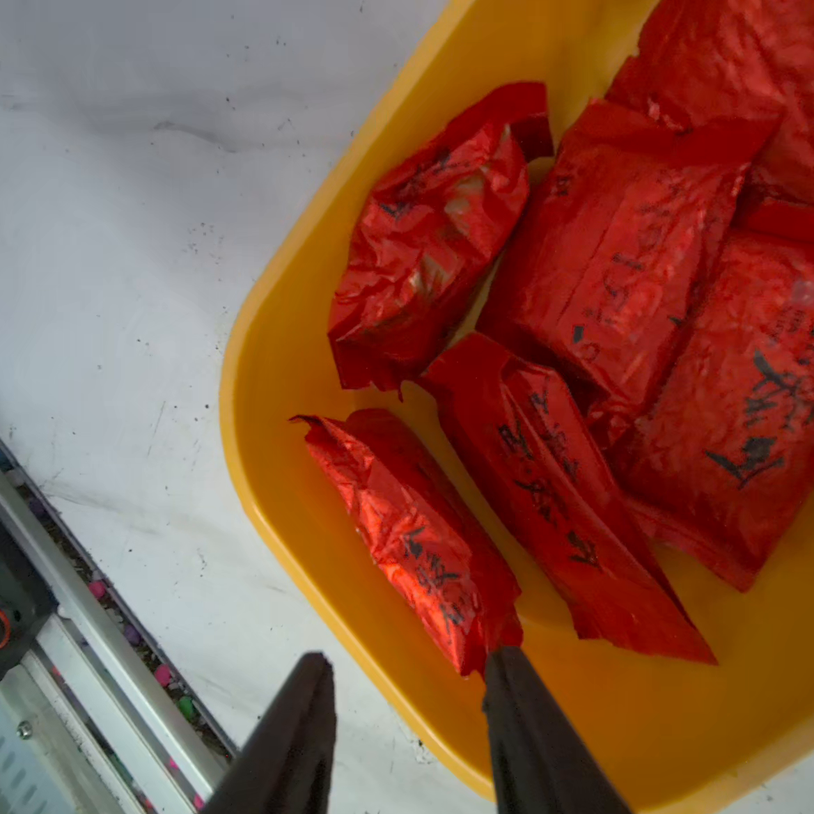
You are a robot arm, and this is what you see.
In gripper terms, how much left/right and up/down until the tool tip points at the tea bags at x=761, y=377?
right by 9.2 cm; up by 4.0 cm
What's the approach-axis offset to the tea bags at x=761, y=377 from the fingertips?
5.1 cm
